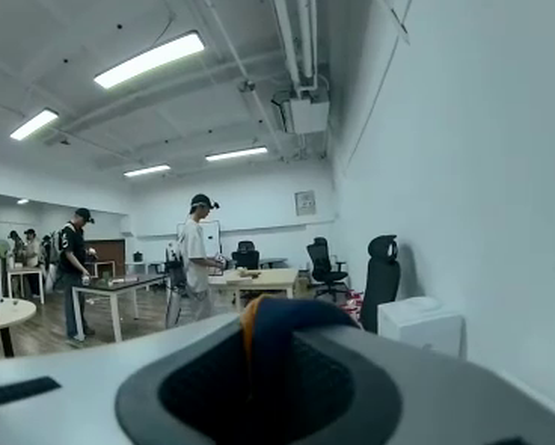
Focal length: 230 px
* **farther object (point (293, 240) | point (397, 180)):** point (293, 240)
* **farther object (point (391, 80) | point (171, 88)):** point (171, 88)
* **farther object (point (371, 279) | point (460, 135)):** point (371, 279)
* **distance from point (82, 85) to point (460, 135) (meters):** 4.29
